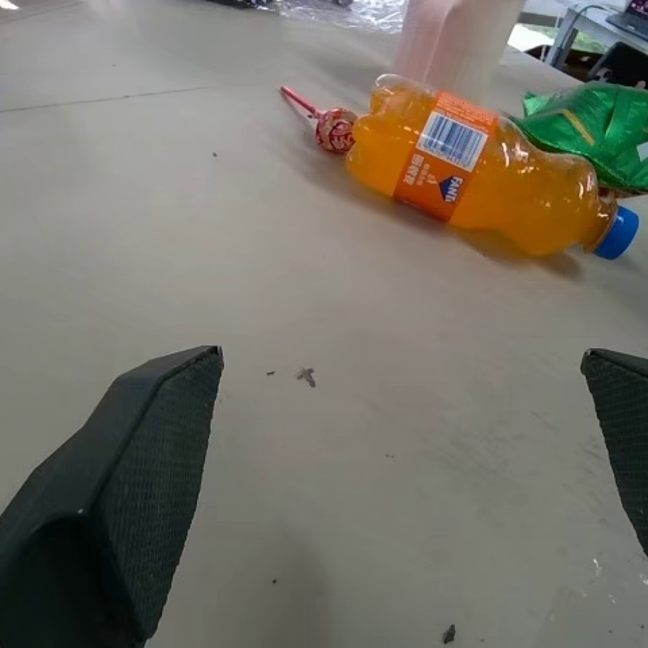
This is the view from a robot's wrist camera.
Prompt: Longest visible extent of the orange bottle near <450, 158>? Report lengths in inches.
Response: 5.6

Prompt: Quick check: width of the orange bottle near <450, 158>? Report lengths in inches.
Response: 2.0

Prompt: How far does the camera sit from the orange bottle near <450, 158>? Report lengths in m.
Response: 0.241

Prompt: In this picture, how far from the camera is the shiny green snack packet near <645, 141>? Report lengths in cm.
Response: 26.8

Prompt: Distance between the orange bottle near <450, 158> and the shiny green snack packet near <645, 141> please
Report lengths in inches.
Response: 4.4

